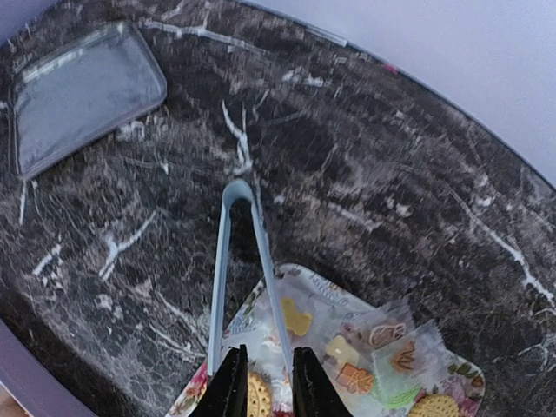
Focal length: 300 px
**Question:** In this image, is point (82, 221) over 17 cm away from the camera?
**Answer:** Yes.

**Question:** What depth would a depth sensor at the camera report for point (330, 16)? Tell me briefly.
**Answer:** That's 32.8 cm.

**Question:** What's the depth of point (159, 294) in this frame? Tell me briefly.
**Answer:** Somewhere near 20.3 cm.

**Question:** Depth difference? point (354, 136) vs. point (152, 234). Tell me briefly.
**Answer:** My estimate is 4.6 cm.

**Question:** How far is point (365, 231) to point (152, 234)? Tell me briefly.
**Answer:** Around 16.9 cm.

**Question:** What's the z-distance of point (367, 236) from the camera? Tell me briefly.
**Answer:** About 23.1 cm.

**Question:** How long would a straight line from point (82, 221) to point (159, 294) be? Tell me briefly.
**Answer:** About 9.5 cm, straight-line.

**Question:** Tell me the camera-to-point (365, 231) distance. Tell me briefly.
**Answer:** Somewhere near 23.2 cm.

